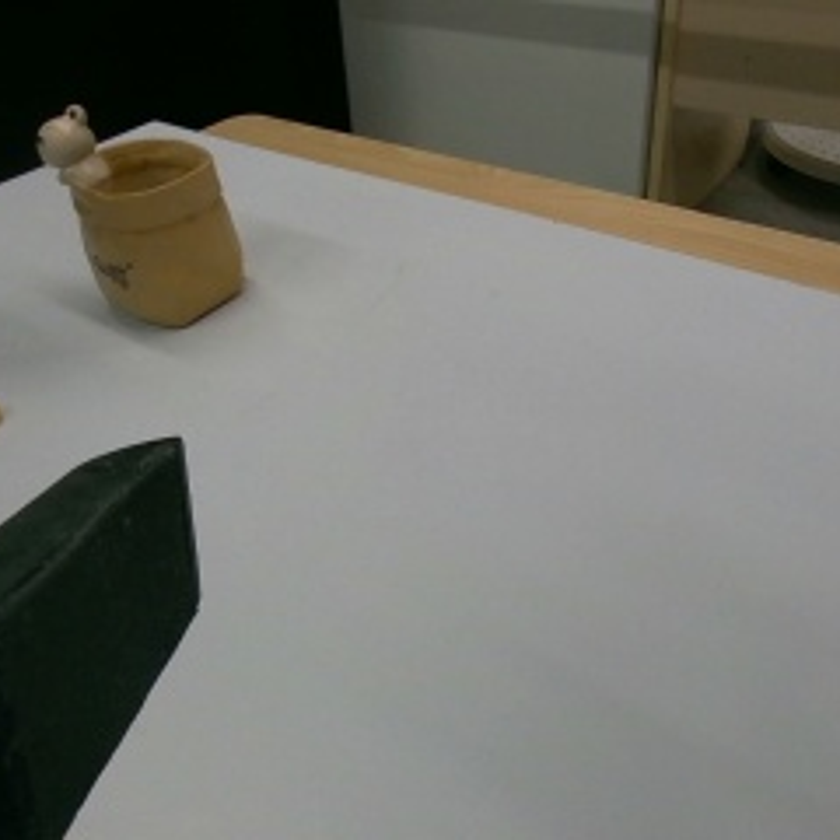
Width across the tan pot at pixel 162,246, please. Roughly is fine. Looks like 7 centimetres.
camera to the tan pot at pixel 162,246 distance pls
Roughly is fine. Roughly 38 centimetres.
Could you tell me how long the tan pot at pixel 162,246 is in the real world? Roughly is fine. About 10 centimetres, I think.
